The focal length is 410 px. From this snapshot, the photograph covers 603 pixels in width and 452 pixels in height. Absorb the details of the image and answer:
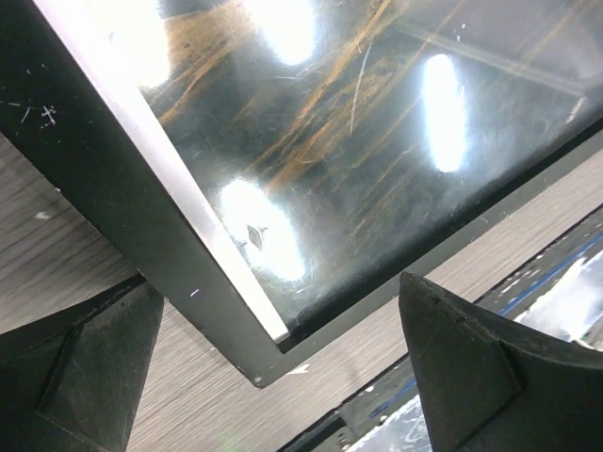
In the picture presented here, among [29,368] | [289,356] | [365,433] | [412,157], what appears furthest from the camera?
[365,433]

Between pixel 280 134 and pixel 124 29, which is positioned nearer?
pixel 124 29

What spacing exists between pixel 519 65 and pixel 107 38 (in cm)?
16.7

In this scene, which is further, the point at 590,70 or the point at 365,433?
the point at 365,433

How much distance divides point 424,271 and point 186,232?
155 millimetres

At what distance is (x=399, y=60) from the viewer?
14.3 cm

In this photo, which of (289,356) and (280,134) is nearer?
(280,134)

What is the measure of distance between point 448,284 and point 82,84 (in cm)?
27.5

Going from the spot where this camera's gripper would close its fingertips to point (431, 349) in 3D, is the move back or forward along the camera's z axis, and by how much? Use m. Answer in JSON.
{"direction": "back", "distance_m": 0.033}

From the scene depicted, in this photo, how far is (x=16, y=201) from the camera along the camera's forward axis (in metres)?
0.106

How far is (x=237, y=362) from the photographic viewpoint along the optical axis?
7.43 inches

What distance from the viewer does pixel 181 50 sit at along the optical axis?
0.337 ft

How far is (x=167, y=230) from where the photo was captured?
5.03 inches

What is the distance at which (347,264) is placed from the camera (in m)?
0.197

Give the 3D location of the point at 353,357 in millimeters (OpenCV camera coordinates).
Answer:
(37, 95, 293)

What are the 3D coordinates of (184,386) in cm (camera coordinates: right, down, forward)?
(-5.9, 8.1, 20.1)

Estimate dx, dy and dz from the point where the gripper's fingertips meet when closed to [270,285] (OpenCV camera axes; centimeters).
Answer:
(-0.5, 0.7, 2.6)

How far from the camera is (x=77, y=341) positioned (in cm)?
8.6

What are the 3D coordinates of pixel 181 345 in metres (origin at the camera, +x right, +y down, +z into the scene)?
(-0.054, 0.053, 0.180)

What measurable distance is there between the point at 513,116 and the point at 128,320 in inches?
7.57

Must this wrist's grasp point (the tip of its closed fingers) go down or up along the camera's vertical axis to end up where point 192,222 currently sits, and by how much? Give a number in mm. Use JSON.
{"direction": "up", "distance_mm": 20}

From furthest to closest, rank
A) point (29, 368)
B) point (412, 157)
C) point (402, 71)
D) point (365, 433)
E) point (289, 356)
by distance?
point (365, 433) > point (289, 356) > point (412, 157) > point (402, 71) > point (29, 368)

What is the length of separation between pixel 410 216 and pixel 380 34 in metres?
0.094

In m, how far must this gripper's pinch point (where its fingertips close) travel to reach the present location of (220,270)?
0.023

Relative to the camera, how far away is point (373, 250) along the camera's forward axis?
202mm

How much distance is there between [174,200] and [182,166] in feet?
0.038

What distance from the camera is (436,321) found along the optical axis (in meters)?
0.112
